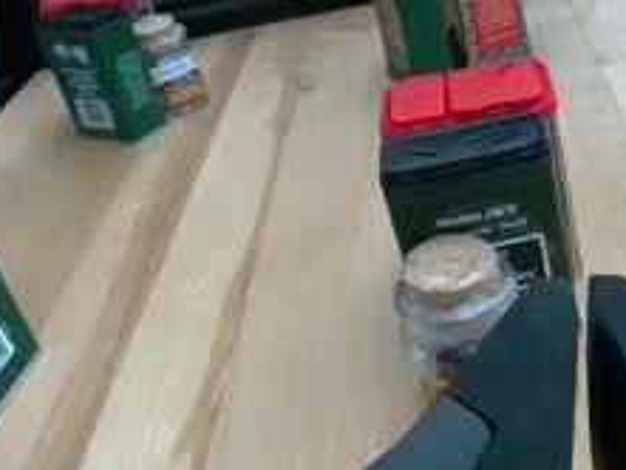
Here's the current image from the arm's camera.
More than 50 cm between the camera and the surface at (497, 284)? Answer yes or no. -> No.
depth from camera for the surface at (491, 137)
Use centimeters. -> 30.6 cm.
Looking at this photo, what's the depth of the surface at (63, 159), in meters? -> 0.601 m.
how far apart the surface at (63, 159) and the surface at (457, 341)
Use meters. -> 0.379 m.
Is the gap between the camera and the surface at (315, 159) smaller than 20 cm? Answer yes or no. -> No.
